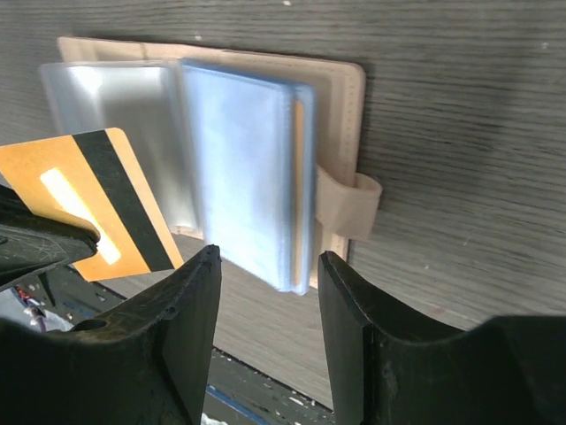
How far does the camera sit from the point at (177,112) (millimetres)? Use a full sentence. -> The z-distance from the camera to the point at (177,112) is 180 millimetres.
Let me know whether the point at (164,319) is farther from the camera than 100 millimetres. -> no
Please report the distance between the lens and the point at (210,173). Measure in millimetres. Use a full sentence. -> The point at (210,173) is at a depth of 176 millimetres.
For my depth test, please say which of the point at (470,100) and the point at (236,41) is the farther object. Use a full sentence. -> Comparing how far the point at (470,100) and the point at (236,41) are from the camera, the farther is the point at (236,41).
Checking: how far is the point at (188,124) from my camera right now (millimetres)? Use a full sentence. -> The point at (188,124) lies at roughly 176 millimetres from the camera.
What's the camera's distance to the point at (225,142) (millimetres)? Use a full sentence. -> Seen from the camera, the point at (225,142) lies at a depth of 160 millimetres.
